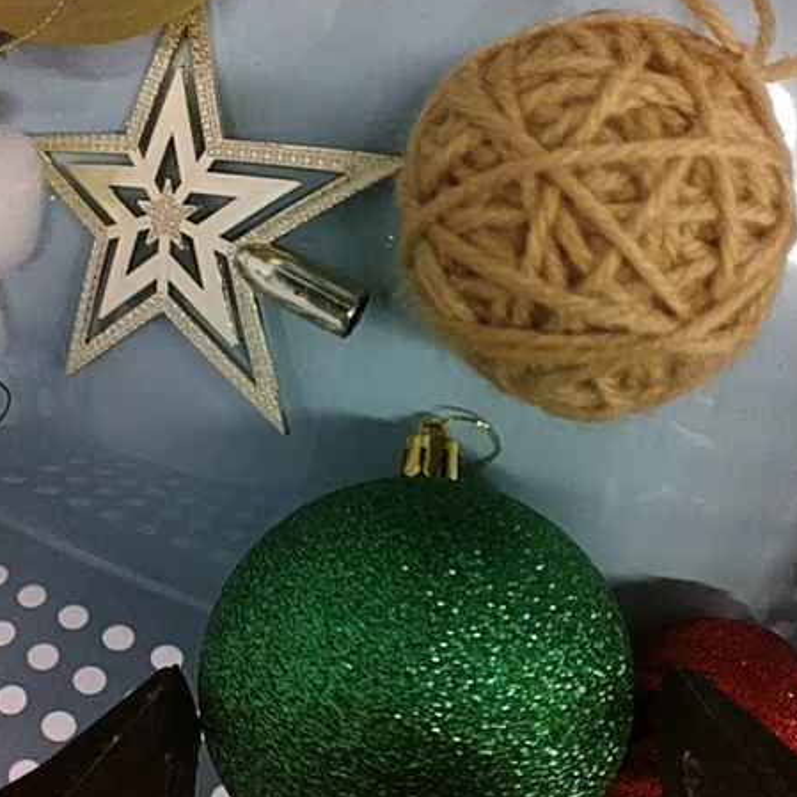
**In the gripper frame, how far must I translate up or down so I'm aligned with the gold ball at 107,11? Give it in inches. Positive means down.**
-4.3

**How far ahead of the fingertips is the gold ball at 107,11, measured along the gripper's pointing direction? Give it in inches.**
0.7

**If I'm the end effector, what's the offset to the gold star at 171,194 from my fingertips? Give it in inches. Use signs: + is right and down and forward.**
(-2.0, -3.1, 2.0)

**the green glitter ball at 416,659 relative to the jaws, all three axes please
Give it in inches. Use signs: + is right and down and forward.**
(-0.1, -0.8, -0.2)

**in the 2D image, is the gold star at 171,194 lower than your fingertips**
no

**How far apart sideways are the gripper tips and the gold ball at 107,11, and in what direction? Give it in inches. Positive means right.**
-1.8

